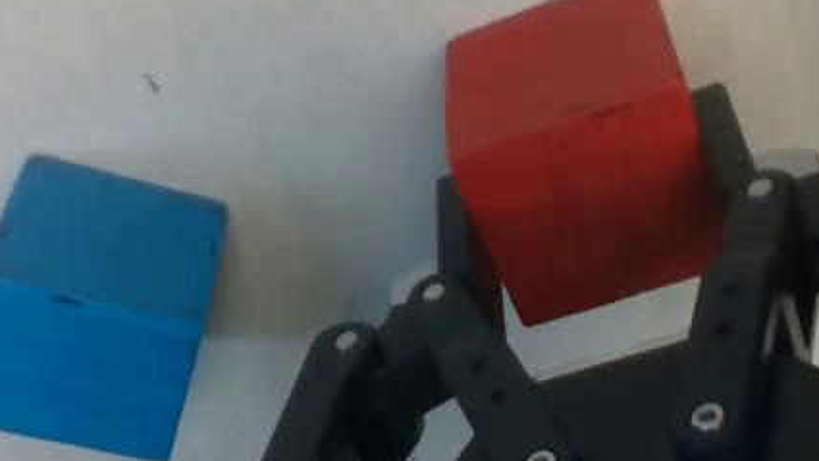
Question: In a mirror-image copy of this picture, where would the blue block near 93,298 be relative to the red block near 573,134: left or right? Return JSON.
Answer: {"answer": "right"}

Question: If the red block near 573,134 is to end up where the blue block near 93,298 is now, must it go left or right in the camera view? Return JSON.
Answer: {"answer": "left"}

